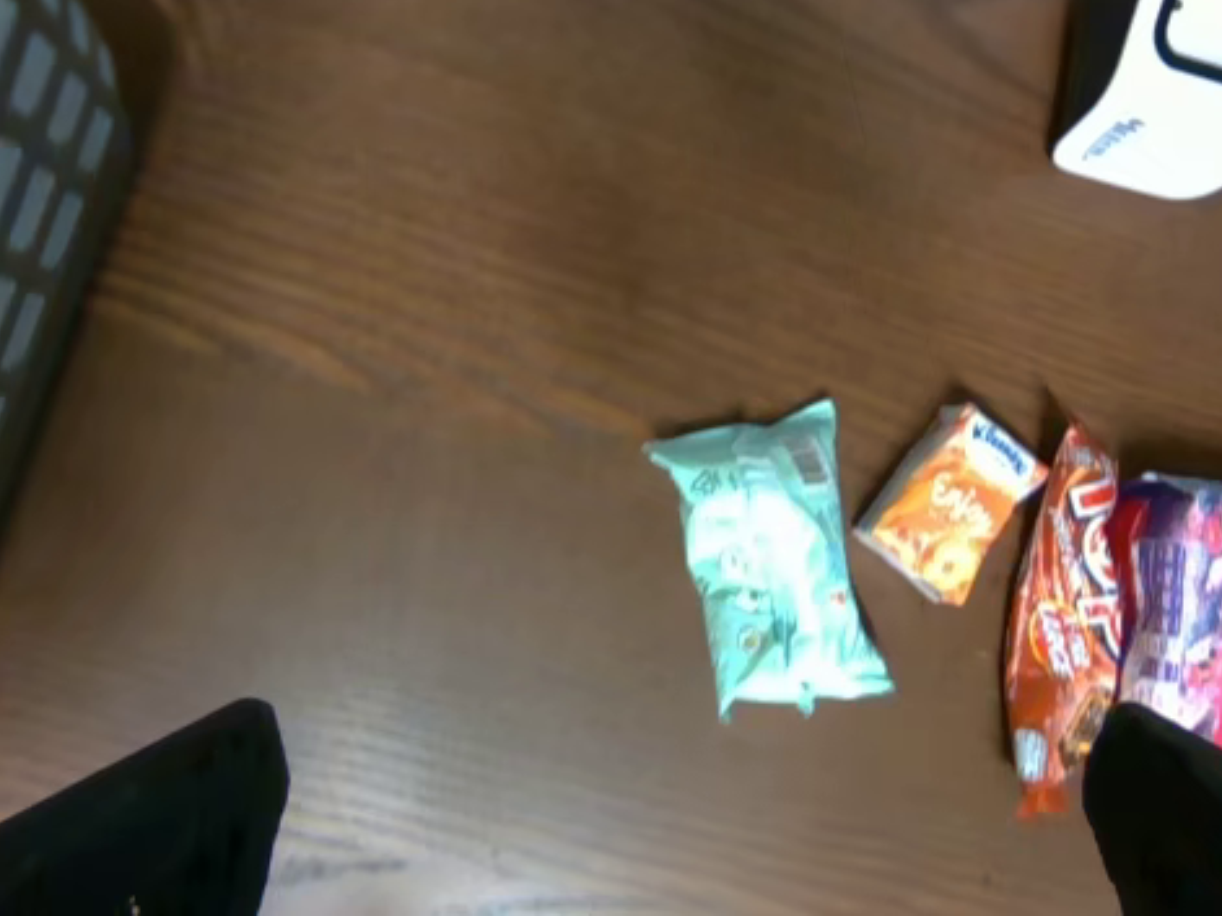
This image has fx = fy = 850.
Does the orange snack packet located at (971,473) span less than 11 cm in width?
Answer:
yes
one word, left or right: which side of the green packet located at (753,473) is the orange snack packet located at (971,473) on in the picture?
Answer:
right
